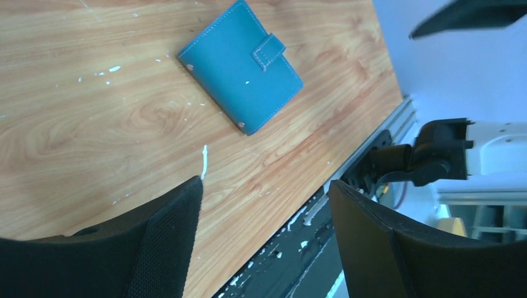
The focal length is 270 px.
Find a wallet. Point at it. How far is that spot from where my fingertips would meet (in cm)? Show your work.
Where the fingertips would meet: at (266, 185), depth ≈ 14.9 cm
Wallet: at (233, 59), depth ≈ 24.9 cm
Forward = object depth − fingertip depth = 24.9 − 14.9 = 10.0 cm
Right of the fingertips ≈ -3.2 cm
Down from the fingertips ≈ -10.5 cm
Straight-line distance = √(forward² + right² + down²) = √(10.0² + (-3.2)² + (-10.5)²) = 14.8 cm
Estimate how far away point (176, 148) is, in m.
0.24
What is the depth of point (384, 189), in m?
0.51
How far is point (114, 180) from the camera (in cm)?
20.1
